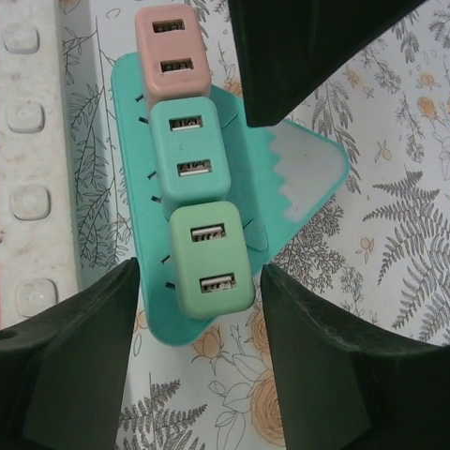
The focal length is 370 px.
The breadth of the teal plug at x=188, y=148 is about 2.6 centimetres.
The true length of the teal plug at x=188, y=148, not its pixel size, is 4.0 centimetres.
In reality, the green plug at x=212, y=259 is 2.6 centimetres wide.
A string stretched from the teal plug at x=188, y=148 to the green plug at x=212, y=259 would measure 4.2 centimetres.
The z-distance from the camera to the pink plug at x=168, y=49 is 14.4 centimetres.
